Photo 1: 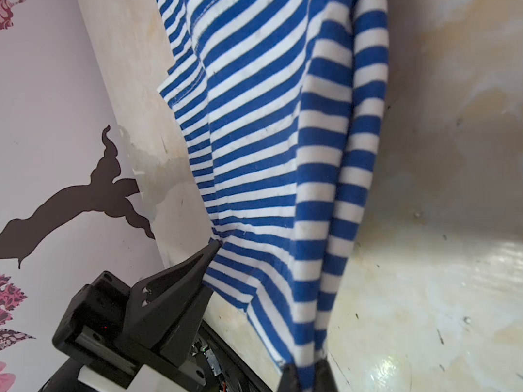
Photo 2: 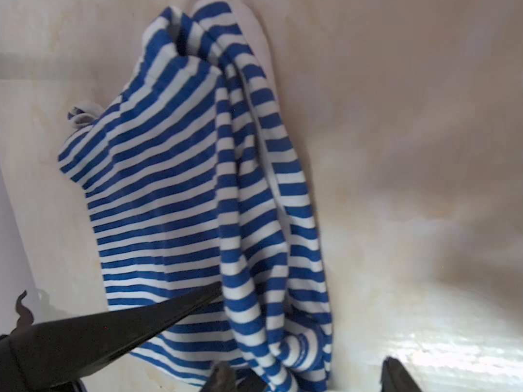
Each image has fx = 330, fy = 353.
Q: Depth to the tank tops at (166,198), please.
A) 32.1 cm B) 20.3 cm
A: B
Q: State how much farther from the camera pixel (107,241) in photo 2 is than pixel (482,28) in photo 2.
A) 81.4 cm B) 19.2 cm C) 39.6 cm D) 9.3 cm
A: B
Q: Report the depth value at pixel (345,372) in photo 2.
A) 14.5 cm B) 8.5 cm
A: A
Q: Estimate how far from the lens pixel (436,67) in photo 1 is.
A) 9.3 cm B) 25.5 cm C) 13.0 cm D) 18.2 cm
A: A
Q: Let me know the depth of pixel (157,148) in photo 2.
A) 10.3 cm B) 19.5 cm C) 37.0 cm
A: B
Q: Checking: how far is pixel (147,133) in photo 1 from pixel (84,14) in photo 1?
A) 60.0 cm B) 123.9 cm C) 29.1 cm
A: C
